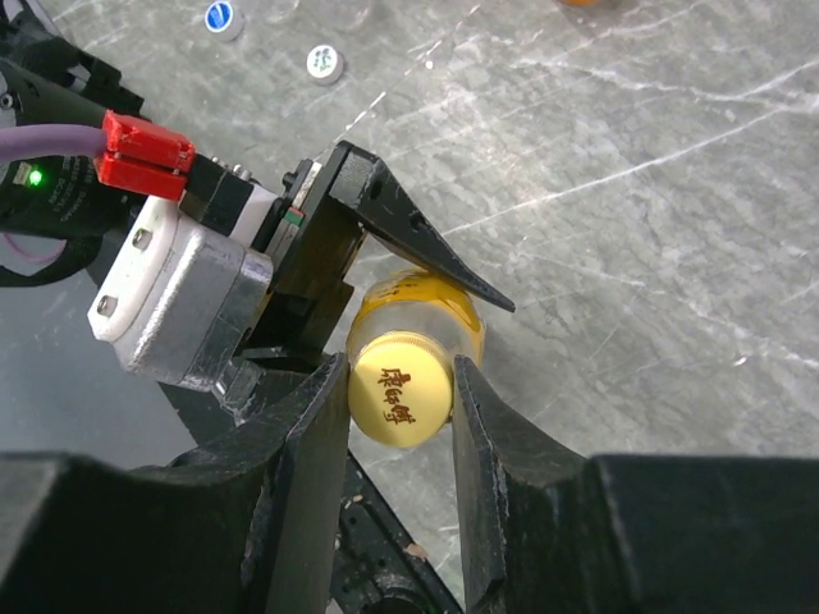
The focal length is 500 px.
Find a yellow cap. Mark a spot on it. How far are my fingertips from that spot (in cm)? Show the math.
Where the fingertips would meet: at (400, 366), depth ≈ 14.9 cm
Yellow cap: at (399, 393), depth ≈ 14.0 cm
Forward = object depth − fingertip depth = 14.0 − 14.9 = -0.9 cm
Right of the fingertips ≈ 0.0 cm
Down from the fingertips ≈ 0.6 cm
Total distance = √(forward² + right² + down²) = √((-0.9)² + 0.0² + 0.6²) = 1.1 cm
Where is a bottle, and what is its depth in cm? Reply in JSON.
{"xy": [407, 354], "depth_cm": 13.8}
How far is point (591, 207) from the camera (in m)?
0.378
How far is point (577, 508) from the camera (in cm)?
4.2
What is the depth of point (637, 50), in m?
0.374
